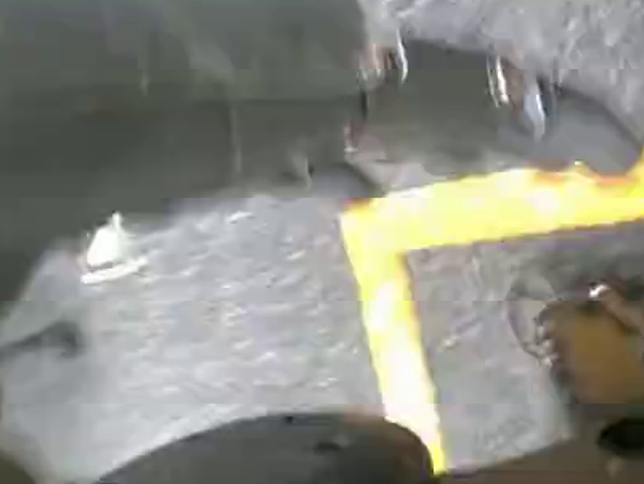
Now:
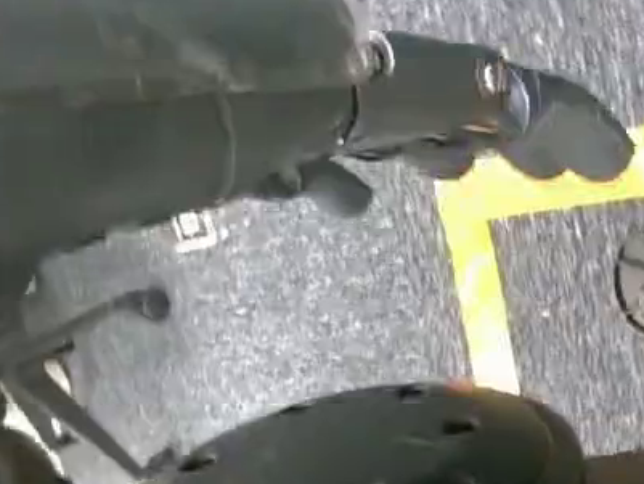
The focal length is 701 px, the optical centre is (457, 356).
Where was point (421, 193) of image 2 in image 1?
[329, 227]
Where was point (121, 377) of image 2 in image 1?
[31, 412]
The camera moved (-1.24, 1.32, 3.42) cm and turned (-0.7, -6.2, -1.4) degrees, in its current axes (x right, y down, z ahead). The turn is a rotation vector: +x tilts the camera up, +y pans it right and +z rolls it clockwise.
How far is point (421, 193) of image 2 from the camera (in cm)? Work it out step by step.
Same point in image 1: (329, 227)
Lens distortion: small
With the camera's turn undone = (329, 227) rotated by (0.7, 6.2, 1.4) degrees = (409, 218)
Disparity in y = 218 − 193 = 25 px
Pixels from centre = 218 − 356 = -138 px
Depth = (focal length × move down − pixels from centre × move ahead) ÷ disparity = (701 × 1.32 − (-138) × 3.42) ÷ 25 = (925.32 − (-471.96)) ÷ 25 = 1397.28 ÷ 25 = 55.9 cm
